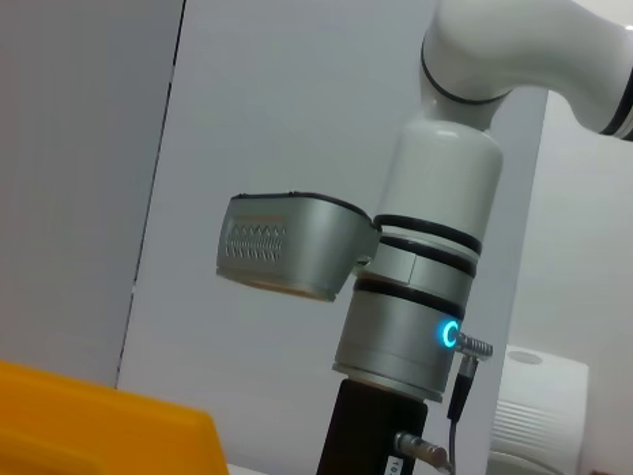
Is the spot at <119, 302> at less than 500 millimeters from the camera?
no
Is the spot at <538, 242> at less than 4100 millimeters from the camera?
yes
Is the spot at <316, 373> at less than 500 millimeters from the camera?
no
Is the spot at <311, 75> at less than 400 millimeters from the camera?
no
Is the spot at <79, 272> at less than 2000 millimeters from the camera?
yes
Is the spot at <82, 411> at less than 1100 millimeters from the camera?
yes
